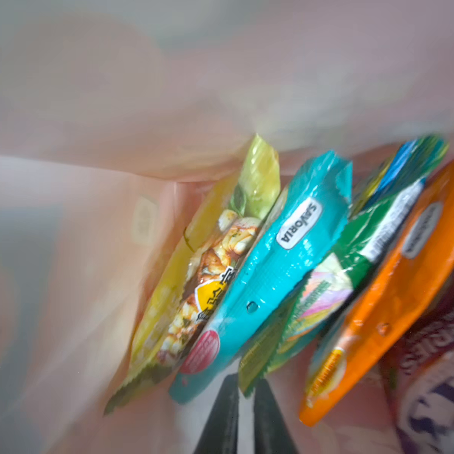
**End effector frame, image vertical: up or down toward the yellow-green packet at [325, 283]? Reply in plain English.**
Shift up, then it points at the yellow-green packet at [325, 283].

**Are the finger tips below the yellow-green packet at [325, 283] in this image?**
Yes.

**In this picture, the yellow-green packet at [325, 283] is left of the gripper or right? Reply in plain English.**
Right, that's it.

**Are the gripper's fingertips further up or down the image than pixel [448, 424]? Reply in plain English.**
The gripper's fingertips are further up in the image.

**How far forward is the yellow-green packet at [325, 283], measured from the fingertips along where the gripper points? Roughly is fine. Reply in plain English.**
Looks like 4cm.

